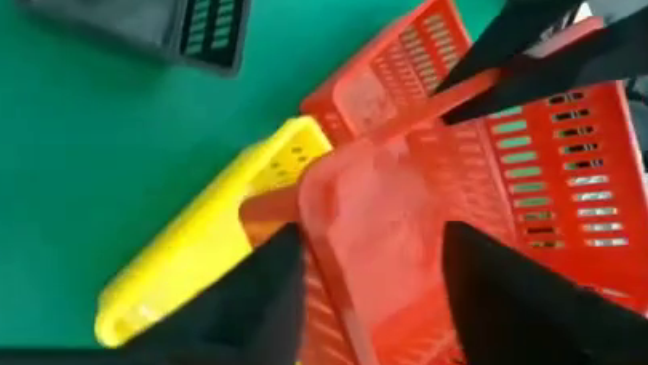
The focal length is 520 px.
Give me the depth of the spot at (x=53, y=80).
Approx. 10.1 in.
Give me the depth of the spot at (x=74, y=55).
Approx. 10.4 in.
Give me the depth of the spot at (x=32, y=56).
Approx. 9.9 in.
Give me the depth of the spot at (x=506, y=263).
Approx. 3.3 in.
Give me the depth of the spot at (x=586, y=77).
Approx. 5.0 in.
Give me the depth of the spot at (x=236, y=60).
Approx. 10.4 in.
